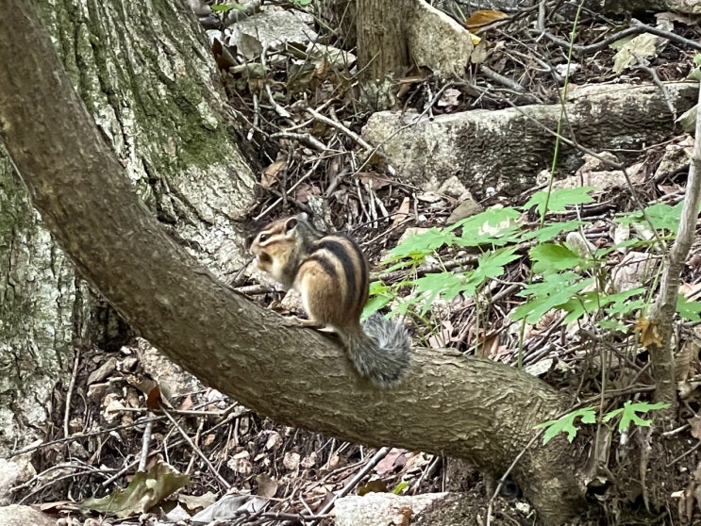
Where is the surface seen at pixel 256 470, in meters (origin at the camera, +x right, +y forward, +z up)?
(-0.40, 3.88, -0.89)

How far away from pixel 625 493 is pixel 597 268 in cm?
72

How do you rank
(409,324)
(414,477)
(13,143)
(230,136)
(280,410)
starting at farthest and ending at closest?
(230,136) → (409,324) → (414,477) → (280,410) → (13,143)

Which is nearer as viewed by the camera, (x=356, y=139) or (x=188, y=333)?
(x=188, y=333)

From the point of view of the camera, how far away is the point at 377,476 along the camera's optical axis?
359 centimetres

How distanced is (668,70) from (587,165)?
3.37ft

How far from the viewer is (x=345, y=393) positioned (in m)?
2.71

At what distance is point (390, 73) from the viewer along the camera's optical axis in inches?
221

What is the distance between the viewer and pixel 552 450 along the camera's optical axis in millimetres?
2914

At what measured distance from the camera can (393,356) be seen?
2809 mm

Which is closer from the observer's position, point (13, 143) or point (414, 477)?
point (13, 143)

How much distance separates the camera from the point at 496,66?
18.9 feet

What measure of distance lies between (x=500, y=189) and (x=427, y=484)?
204 centimetres

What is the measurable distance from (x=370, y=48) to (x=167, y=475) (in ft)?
9.89

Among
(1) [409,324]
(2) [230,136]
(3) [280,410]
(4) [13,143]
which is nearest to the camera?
(4) [13,143]

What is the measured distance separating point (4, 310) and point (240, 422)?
1.21m

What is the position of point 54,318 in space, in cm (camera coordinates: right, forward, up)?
(-138, 422, -26)

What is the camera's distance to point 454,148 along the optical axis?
5.01 m

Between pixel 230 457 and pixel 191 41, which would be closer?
pixel 230 457

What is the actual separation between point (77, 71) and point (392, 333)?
234 cm

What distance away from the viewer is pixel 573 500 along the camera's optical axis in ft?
9.46

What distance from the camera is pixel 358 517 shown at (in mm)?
3061

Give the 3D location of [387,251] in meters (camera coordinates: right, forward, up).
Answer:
(0.19, 4.56, 0.06)
